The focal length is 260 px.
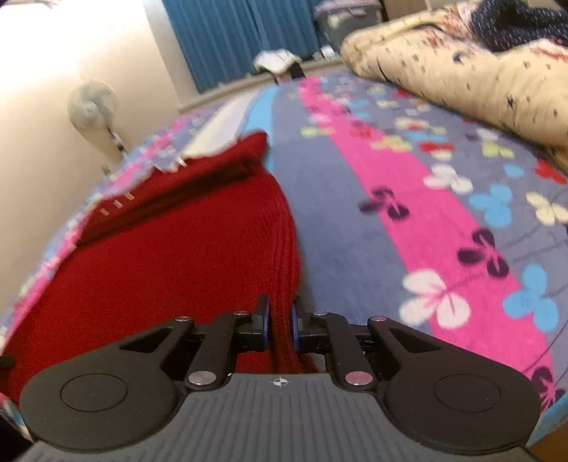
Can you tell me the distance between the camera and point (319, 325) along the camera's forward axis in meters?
0.10

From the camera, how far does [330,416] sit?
45 mm

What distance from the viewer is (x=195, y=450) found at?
0.03 meters

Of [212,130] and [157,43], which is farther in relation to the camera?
[157,43]

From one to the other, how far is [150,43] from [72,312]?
2228 millimetres

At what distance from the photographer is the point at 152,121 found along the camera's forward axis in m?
1.92

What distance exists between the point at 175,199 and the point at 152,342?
391 mm

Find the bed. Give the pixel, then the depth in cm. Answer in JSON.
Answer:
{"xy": [331, 195], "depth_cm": 34.0}

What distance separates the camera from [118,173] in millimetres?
932

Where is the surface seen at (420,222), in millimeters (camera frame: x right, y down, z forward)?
(150, -16, 259)

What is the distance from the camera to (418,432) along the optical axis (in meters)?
0.04

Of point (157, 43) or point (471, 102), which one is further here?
point (157, 43)

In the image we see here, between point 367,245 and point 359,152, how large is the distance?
9.03 inches

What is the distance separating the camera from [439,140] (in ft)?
1.30

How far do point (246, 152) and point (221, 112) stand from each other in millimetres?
897

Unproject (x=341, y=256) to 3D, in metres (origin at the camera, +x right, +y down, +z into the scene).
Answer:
(0.059, 0.018, 0.256)

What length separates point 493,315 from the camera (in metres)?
0.16
